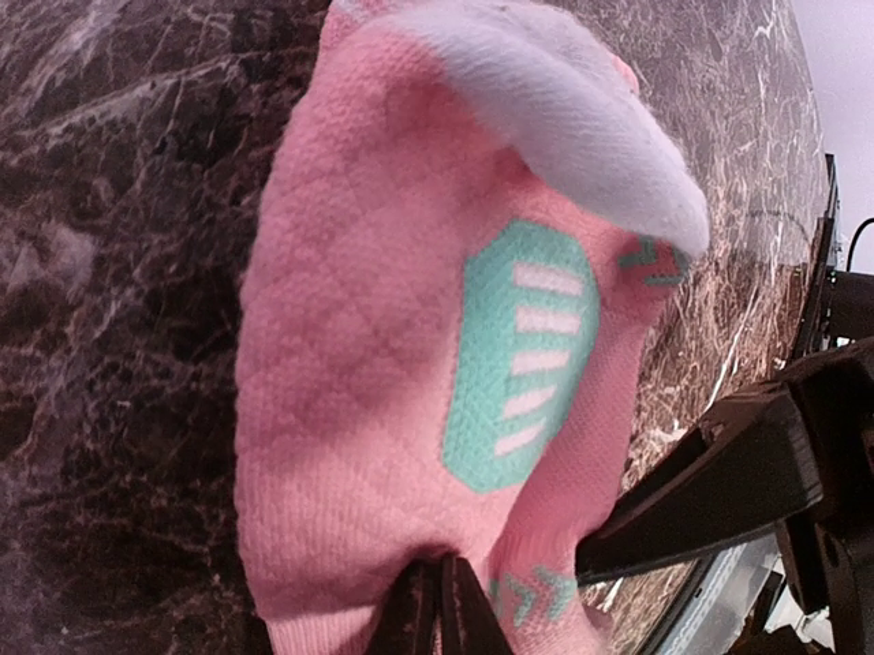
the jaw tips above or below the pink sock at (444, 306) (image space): below
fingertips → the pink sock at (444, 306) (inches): 2.4
